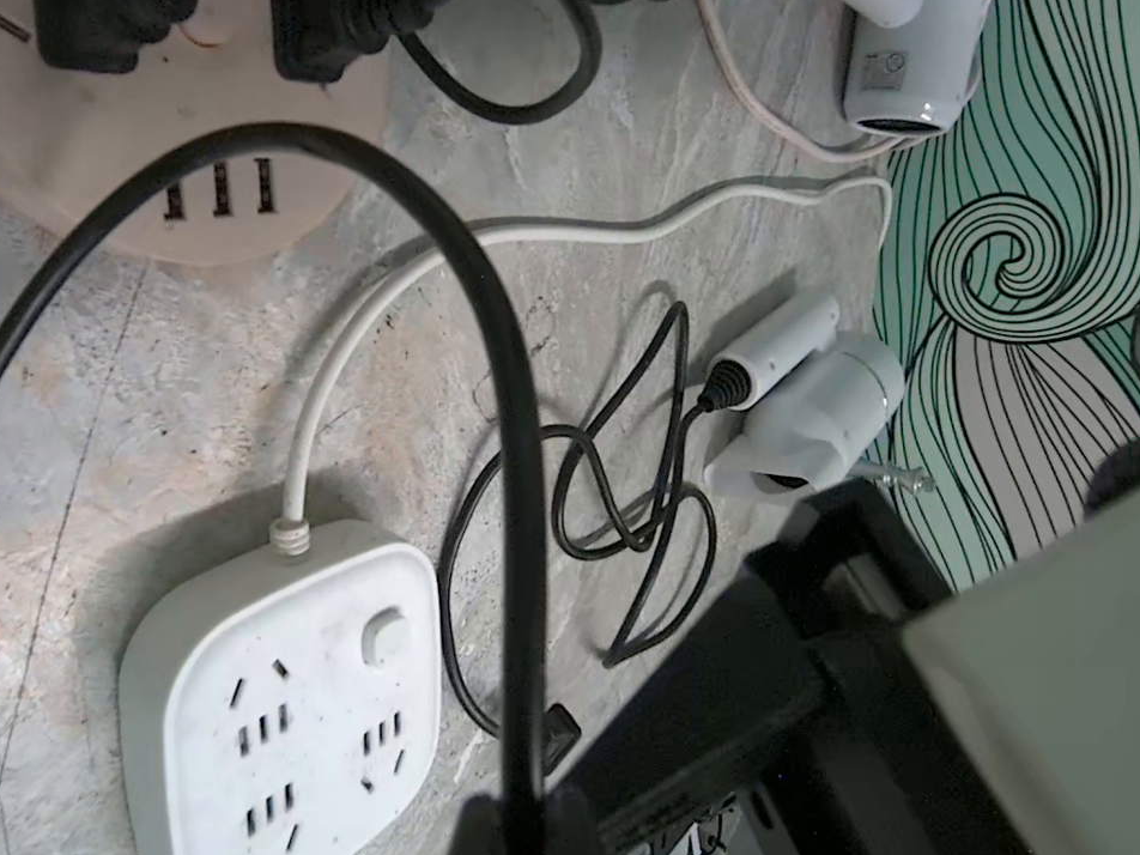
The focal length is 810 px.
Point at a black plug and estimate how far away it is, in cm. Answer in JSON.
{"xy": [111, 8], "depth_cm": 15.1}
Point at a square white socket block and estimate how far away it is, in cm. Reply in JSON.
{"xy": [279, 683], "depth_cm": 22.9}
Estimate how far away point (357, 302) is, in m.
0.266
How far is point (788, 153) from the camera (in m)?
0.498
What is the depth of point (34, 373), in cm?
19.5
